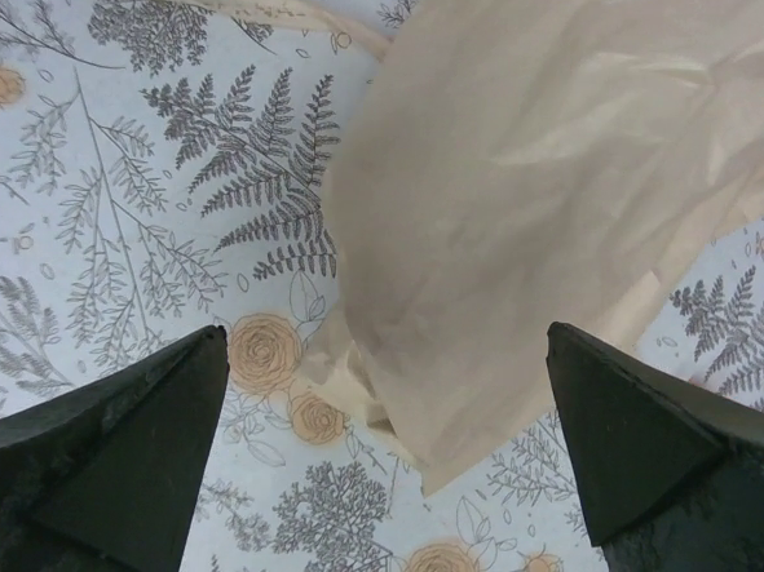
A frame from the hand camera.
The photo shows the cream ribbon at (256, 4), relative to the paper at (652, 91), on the left.
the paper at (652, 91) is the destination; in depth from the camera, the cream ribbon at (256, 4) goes closer
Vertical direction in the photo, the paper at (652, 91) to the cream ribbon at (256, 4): up.
